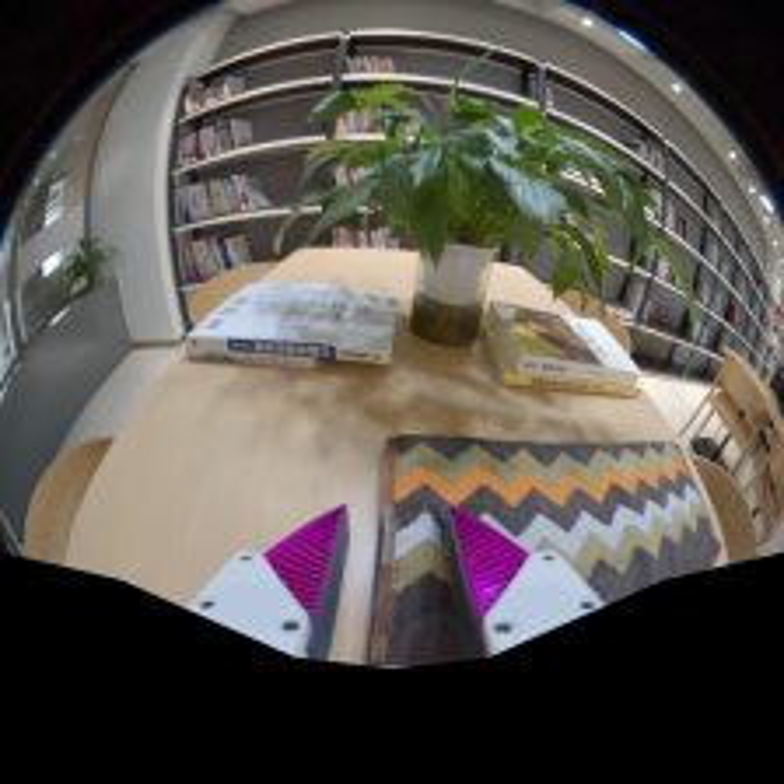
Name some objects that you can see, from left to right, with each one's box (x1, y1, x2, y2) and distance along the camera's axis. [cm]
book: [186, 284, 399, 364], 34.8 cm
wooden chair: [189, 262, 276, 326], 60.6 cm
book: [224, 234, 252, 266], 165.5 cm
zigzag patterned placemat: [371, 438, 721, 665], 17.5 cm
book: [480, 326, 640, 399], 32.6 cm
book: [486, 301, 640, 385], 33.5 cm
wooden chair: [560, 290, 634, 354], 60.7 cm

